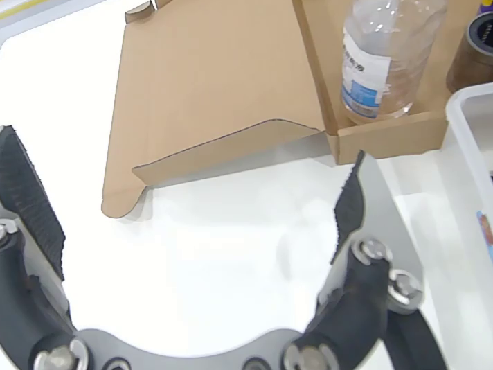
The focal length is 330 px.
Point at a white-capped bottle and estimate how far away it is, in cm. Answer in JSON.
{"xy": [398, 12], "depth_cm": 21.9}
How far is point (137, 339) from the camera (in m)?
0.33
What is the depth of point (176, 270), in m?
0.34
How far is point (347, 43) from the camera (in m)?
0.26
